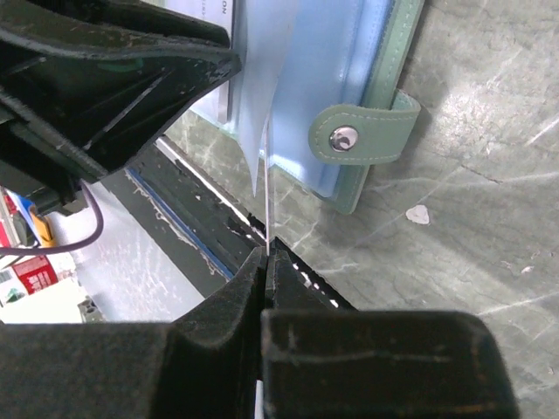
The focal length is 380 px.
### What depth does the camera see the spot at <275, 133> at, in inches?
I'd say 7.5 in.

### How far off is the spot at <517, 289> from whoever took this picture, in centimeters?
It's roughly 13.8 cm from the lens.

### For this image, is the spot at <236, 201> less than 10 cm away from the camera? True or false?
false

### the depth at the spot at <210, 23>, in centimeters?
About 17.2 cm.

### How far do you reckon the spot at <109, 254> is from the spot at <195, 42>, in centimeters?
My estimate is 41.9 cm.

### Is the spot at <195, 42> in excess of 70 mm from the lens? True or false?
true

